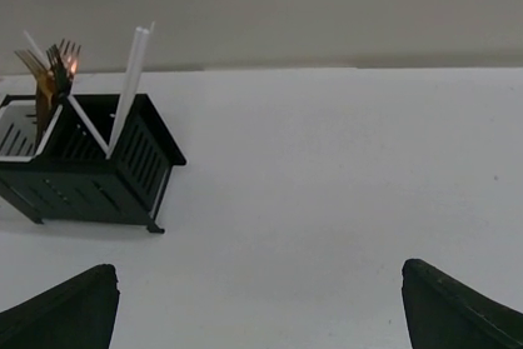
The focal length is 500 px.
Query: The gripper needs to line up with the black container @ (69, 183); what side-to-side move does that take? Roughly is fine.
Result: Estimate: 21 centimeters to the left.
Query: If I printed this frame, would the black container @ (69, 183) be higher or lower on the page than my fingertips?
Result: In the frame, the black container @ (69, 183) appears higher than the fingertips.
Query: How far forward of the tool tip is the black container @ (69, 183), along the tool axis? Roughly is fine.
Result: 28 centimeters ahead.
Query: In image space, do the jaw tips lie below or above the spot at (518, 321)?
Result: The jaw tips appear above the spot at (518, 321) in the photo.
